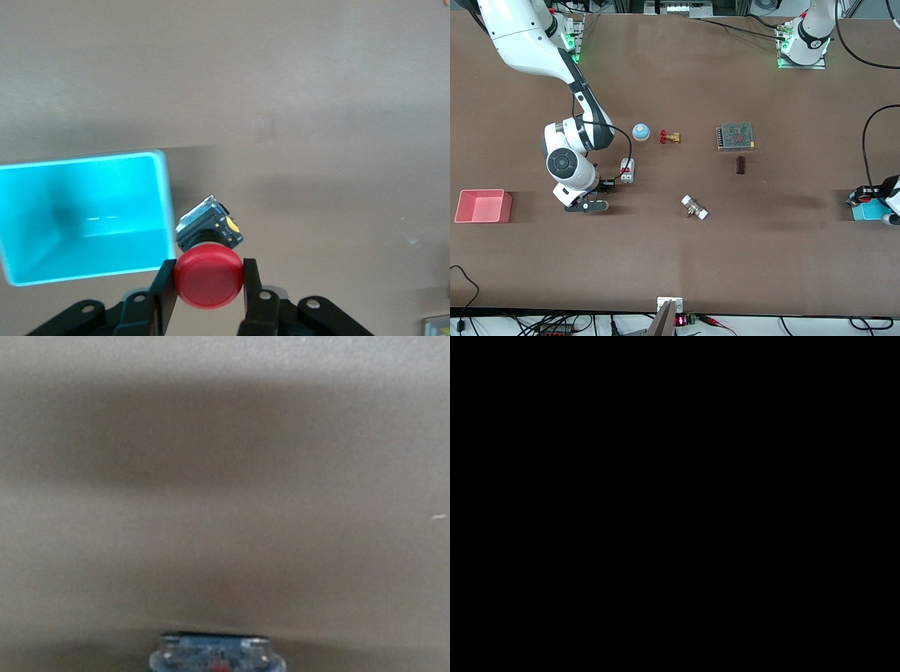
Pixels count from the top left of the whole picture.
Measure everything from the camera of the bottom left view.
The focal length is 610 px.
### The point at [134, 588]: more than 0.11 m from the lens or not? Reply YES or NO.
YES

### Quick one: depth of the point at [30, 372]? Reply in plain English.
The depth is 0.170 m.

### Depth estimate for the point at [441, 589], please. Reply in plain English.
I'd say 0.178 m.

